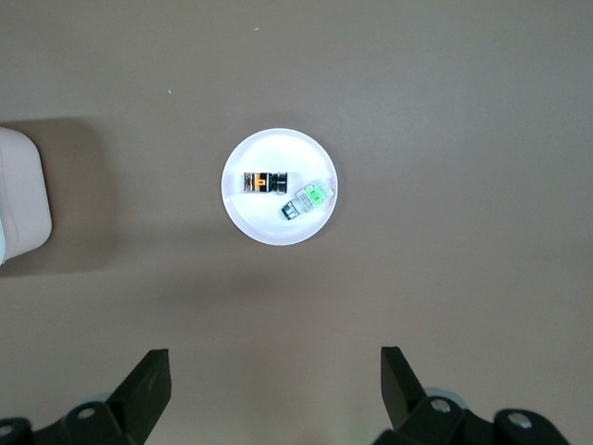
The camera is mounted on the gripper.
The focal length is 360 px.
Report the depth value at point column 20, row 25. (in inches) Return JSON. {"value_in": 22.1}
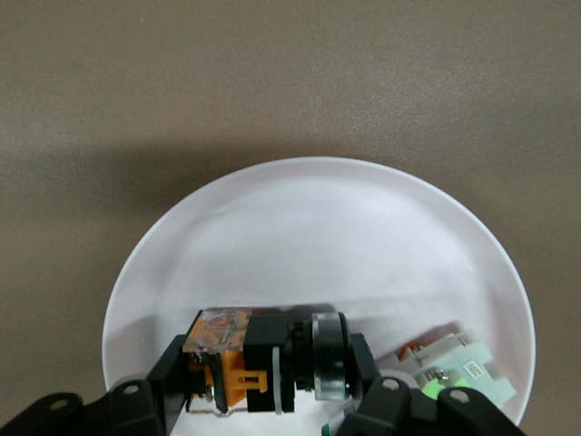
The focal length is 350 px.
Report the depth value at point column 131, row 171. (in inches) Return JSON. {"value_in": 6.0}
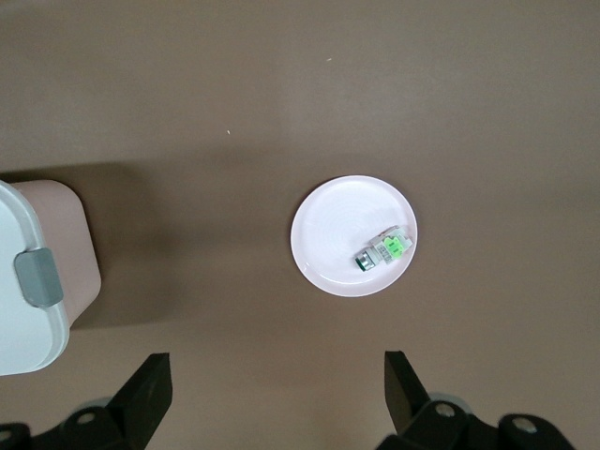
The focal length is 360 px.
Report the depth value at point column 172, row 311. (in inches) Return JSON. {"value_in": 22.7}
